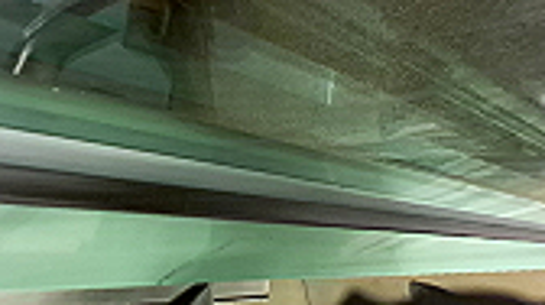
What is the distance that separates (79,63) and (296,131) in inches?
3.79

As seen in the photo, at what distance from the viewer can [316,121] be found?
0.487 feet

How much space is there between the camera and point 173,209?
0.13m

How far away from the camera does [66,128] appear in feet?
0.39

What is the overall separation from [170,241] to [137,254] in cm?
1.3

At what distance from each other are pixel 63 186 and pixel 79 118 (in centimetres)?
2.8

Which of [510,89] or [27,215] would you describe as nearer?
[27,215]

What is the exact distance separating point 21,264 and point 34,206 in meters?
0.02

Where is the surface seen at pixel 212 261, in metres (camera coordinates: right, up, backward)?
(-0.028, -0.051, -0.136)

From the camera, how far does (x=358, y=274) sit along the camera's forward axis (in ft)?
0.55

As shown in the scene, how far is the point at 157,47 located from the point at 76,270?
0.09m

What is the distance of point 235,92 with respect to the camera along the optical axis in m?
0.13

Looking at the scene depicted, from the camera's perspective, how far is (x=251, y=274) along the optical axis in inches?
5.77

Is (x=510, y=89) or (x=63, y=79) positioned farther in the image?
(x=510, y=89)

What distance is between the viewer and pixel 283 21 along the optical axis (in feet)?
0.33

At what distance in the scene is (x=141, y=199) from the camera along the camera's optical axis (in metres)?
0.12

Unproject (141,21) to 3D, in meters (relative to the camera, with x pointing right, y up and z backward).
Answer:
(-0.042, 0.042, -0.093)

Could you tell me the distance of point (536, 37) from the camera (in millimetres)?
117

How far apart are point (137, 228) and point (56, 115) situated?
2.16 inches

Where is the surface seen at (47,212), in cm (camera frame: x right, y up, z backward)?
(-8.0, -2.1, -10.4)
